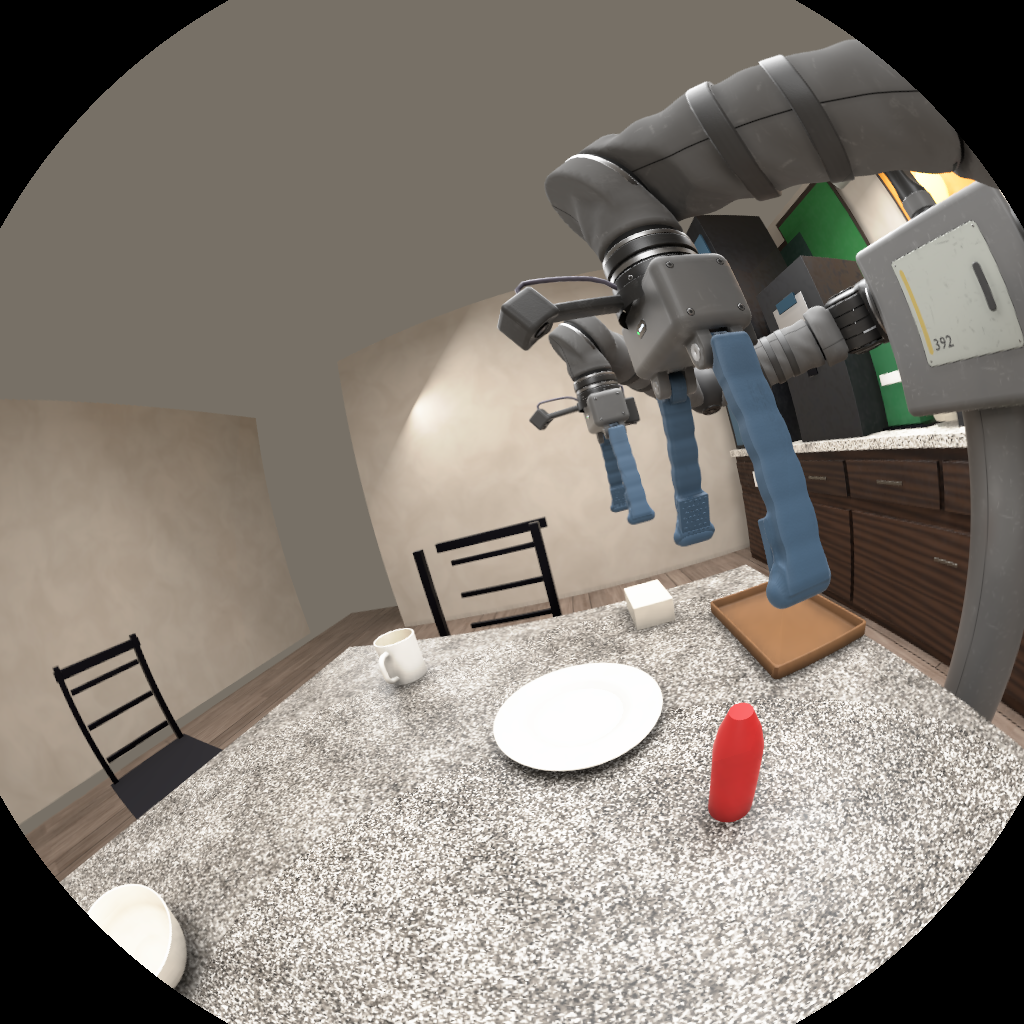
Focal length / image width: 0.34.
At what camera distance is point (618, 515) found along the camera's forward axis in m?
2.876

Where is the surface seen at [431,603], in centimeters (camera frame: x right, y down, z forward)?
(-25.9, 29.5, 109.0)

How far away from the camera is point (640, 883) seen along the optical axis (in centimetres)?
15.7

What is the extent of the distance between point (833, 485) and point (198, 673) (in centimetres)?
480.4

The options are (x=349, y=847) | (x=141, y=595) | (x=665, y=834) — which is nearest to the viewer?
(x=665, y=834)

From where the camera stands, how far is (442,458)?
304.2 centimetres

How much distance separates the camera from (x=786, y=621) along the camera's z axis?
0.441 meters

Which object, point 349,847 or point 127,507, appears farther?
point 127,507

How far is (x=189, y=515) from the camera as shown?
94.86 inches

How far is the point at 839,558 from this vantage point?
1293 millimetres

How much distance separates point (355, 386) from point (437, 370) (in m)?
0.881

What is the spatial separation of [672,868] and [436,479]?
3075mm

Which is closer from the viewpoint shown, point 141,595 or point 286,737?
point 286,737

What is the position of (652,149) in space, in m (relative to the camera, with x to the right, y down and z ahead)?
(0.074, -0.192, 0.104)

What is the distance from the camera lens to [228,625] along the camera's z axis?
2.581 metres

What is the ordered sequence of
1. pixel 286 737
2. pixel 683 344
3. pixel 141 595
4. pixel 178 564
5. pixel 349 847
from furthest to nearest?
pixel 178 564 > pixel 141 595 > pixel 286 737 > pixel 349 847 > pixel 683 344

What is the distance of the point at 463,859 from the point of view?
222 mm

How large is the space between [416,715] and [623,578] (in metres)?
2.673

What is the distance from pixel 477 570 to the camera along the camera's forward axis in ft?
10.210

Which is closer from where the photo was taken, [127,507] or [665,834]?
[665,834]

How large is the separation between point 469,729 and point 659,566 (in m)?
2.769

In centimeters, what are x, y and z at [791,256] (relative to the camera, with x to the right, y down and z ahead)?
(232.5, -212.5, 171.0)

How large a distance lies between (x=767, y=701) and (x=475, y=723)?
1.355 ft
